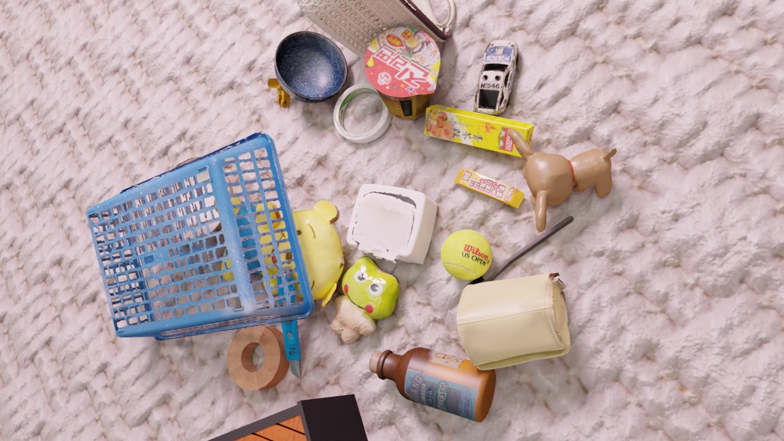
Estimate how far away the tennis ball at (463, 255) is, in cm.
72.2
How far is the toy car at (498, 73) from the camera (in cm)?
77.5
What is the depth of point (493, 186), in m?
0.74
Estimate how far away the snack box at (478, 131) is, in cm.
76.6
